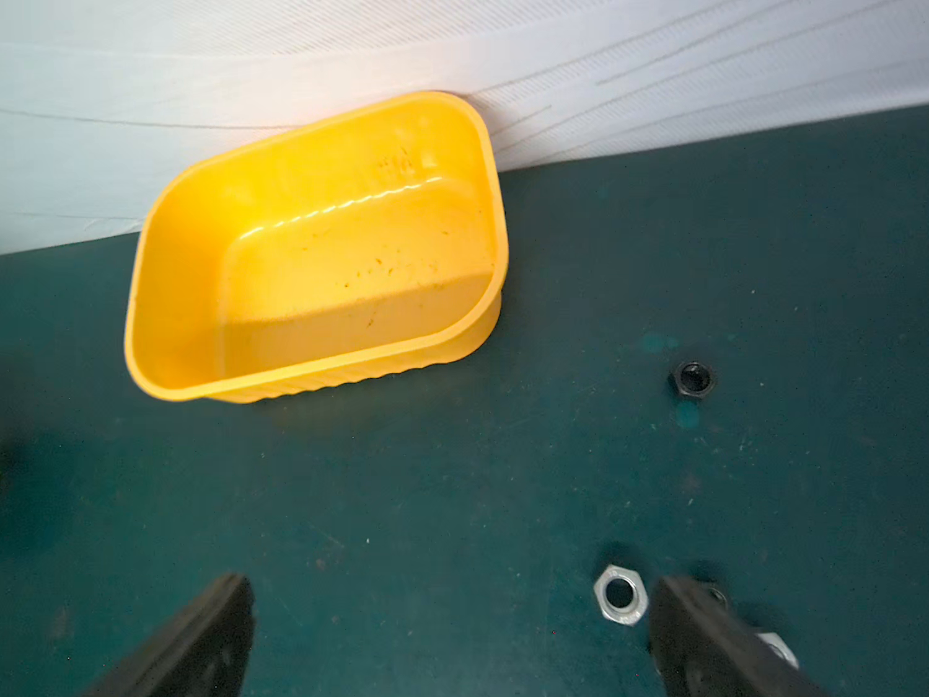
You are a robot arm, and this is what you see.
Answer: to be horizontally centred in the photo, the silver nut @ 626,616 moves left.
Side of the black nut @ 693,378 the gripper is on (as seen in the image): left
The vertical direction in the picture that takes the black nut @ 693,378 to the silver nut @ 626,616 is down.
